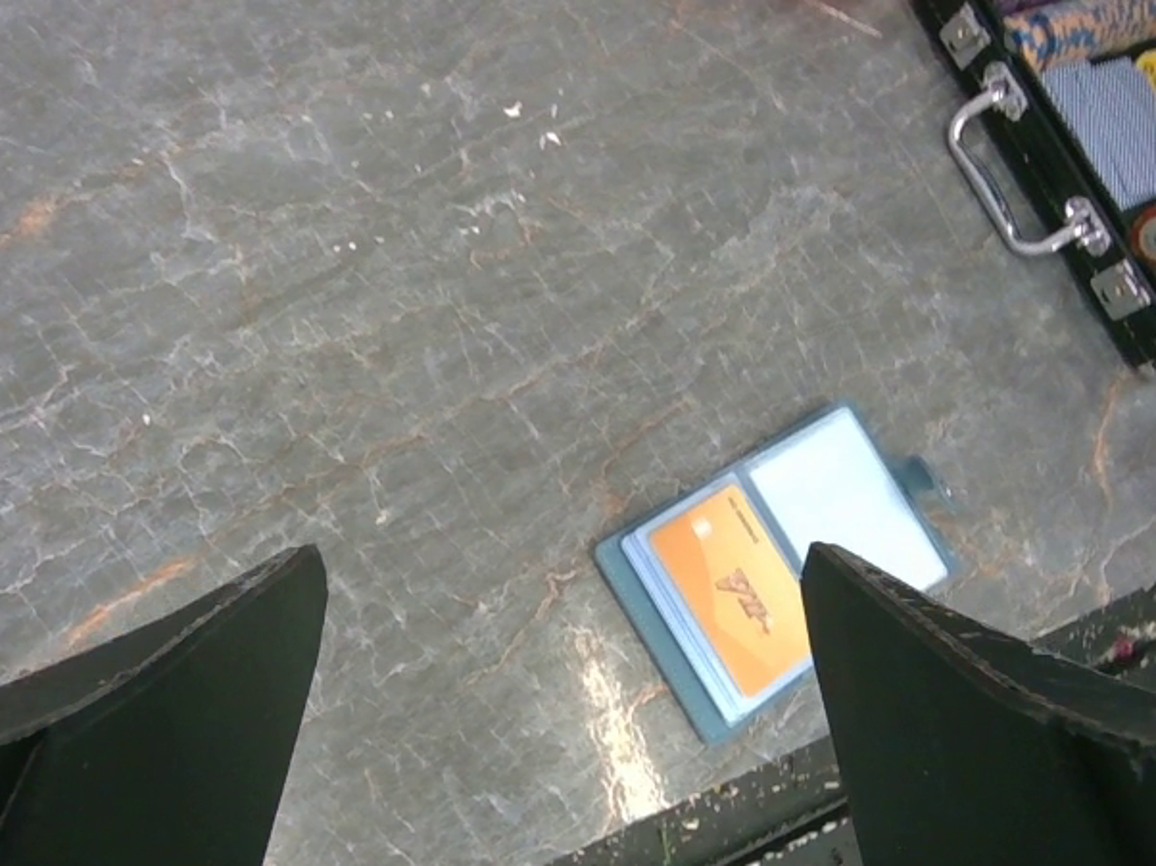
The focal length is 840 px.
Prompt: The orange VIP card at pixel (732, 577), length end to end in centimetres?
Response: 8.6 cm.

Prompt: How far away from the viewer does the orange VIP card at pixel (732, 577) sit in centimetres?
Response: 38.5 cm.

